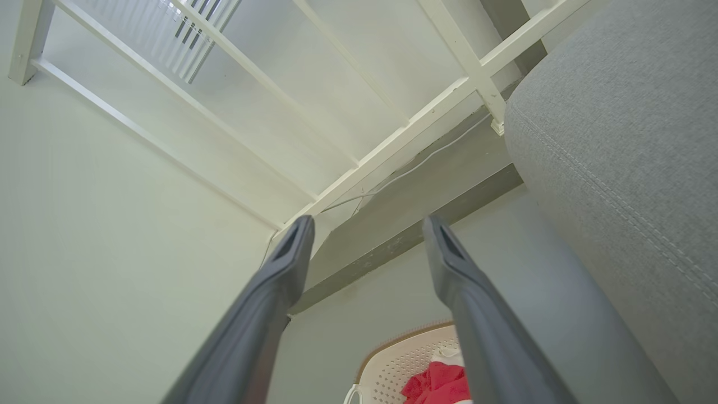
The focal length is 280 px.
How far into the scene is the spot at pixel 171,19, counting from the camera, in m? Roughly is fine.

About 0.70 meters from the camera.

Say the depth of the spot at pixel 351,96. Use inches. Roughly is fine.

It's 34 inches away.

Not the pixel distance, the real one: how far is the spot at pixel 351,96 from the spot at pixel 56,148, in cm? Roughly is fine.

Looks like 84 centimeters.

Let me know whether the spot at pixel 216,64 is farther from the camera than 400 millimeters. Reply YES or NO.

YES

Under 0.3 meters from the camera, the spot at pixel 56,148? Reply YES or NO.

NO

